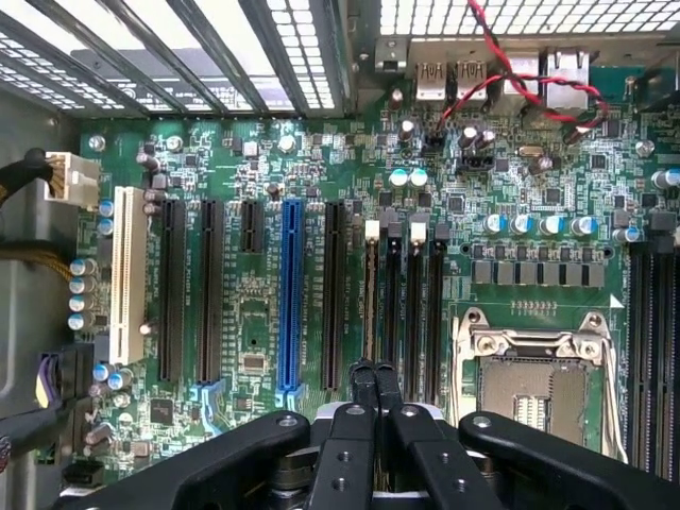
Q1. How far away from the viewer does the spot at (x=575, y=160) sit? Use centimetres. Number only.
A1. 20

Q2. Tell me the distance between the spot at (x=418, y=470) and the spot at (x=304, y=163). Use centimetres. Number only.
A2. 16

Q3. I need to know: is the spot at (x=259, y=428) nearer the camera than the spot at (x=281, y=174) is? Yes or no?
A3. Yes.

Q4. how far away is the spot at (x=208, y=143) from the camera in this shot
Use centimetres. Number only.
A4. 21

